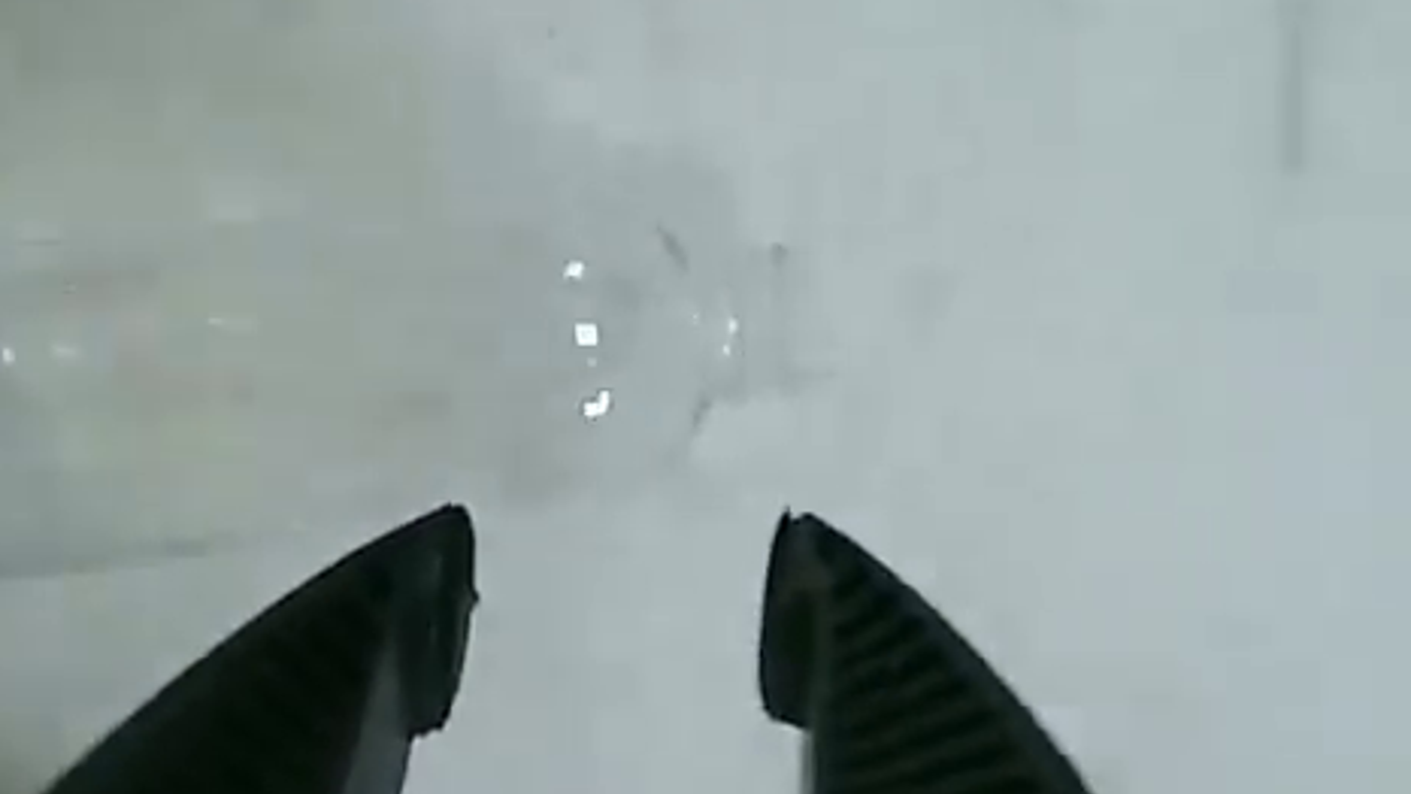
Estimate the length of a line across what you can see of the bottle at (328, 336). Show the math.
Real span ≈ 4.4 cm
Edge pixels: (315, 218), (348, 513)
Apparent span = √((348 - 315)² + (513 - 218)²) = 297 px
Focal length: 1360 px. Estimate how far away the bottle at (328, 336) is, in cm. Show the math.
Depth = focal length · real span / apparent span = 1360 · 4.4 / 297 = 20.1 cm
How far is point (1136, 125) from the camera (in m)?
0.19
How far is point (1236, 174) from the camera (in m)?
0.19
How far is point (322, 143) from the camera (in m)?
0.19
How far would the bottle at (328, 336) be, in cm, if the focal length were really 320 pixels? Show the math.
Depth = focal length · real span / apparent span = 320 · 4.4 / 297 = 4.7 cm
